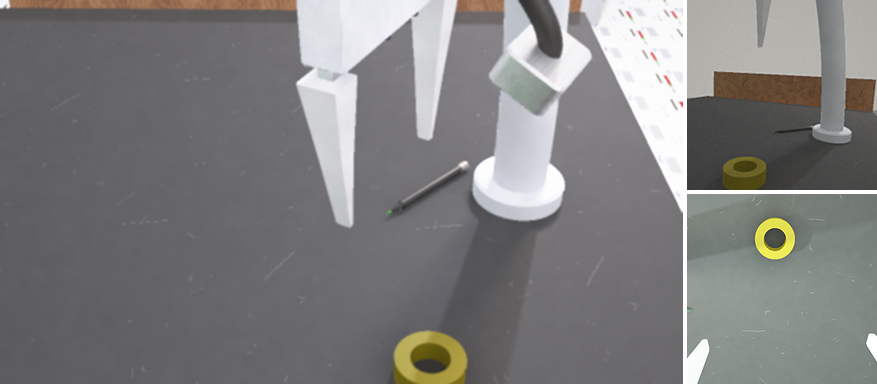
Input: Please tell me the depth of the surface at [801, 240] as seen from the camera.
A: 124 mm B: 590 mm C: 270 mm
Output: C
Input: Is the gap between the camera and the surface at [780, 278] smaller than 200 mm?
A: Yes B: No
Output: B
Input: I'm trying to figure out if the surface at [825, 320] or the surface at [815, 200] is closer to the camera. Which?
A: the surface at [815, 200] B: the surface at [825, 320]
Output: A
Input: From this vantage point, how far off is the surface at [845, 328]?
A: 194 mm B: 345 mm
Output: B
